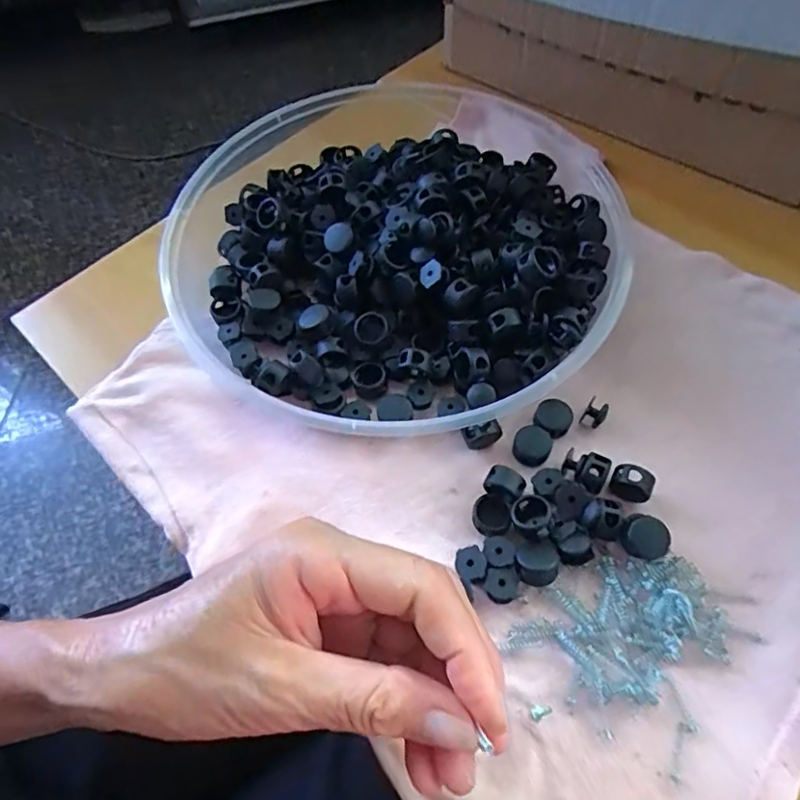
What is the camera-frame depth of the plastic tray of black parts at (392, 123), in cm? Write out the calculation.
Opposite edges: (158, 259), (631, 259)
True span parallel to the image plane ≈ 25.8 cm
Apparent span = 631 − 158 = 473 px
Focal length ≈ 570 px
Depth = focal length × true span / apparent span = 570 × 25.8 / 473 = 31.1 cm
